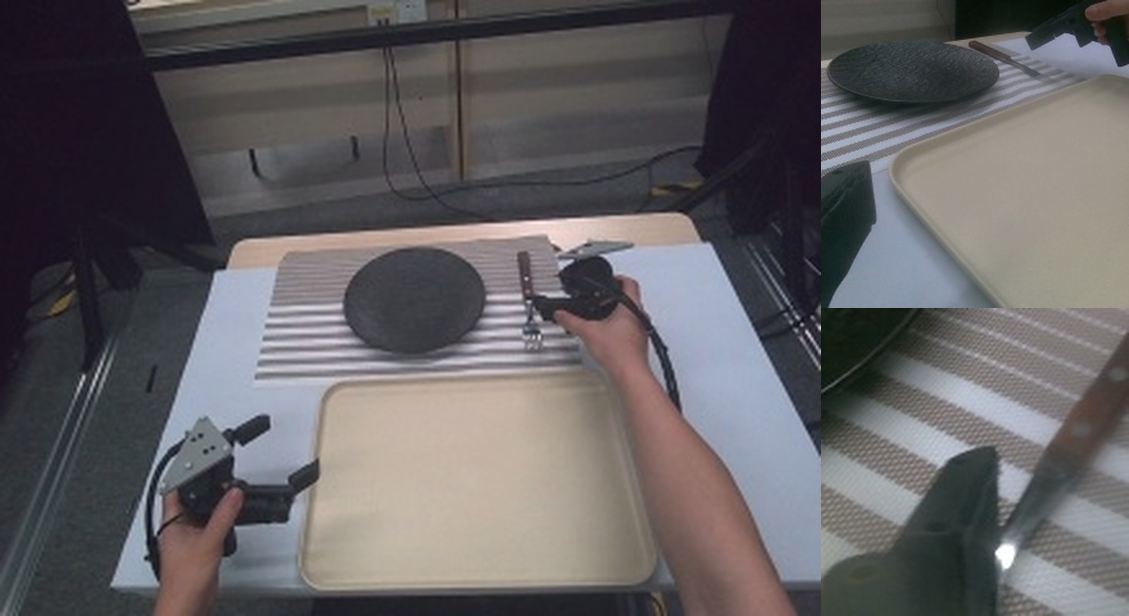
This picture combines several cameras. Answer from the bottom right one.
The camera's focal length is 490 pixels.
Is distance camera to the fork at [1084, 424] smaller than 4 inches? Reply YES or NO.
NO

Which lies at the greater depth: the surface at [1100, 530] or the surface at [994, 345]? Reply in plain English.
The surface at [994, 345], I'd say.

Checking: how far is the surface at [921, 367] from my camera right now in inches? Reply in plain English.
7.2 inches from the camera.

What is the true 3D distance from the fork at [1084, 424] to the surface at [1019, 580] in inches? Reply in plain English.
2.0 inches

